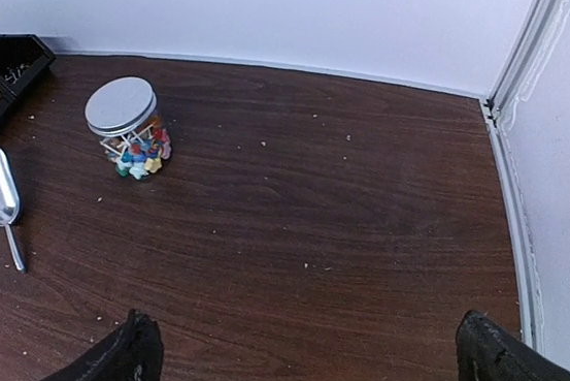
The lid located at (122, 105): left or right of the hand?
left
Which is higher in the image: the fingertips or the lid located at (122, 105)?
the lid located at (122, 105)
